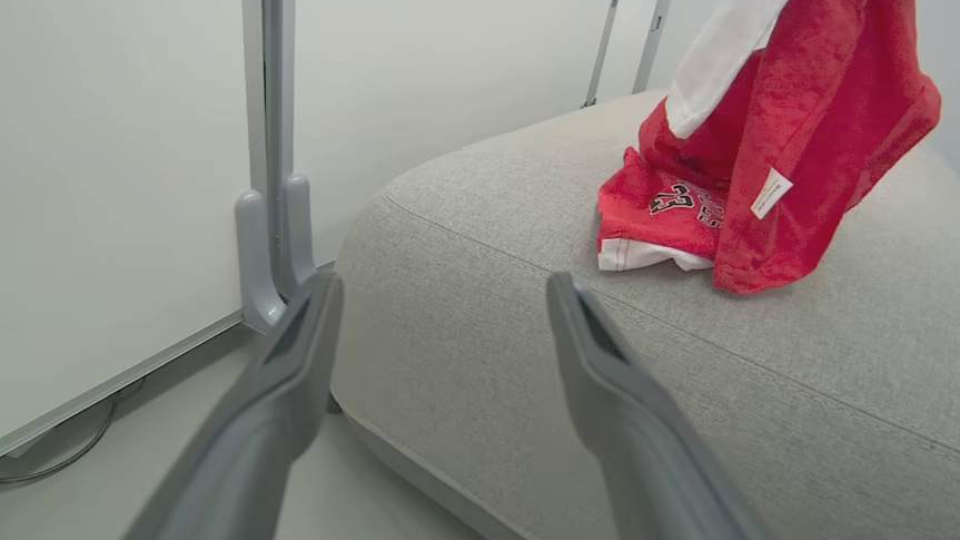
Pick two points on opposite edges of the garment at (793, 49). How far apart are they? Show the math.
Physical size: about 13.8 cm
Endpoints: (718, 3), (926, 131)
Size in pixels = sqrt((926 - 718)^2 + (131 - 3)^2) = 244 px
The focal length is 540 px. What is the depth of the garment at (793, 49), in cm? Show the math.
Depth = focal length * physical size / size in pixels = 540 * 13.8 / 244 = 30.5 cm
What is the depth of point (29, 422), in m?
0.519
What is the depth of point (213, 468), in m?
0.066
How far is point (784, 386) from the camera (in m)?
0.311
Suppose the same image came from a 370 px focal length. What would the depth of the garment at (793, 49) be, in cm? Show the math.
Depth = focal length * physical size / size in pixels = 370 * 13.8 / 244 = 20.9 cm
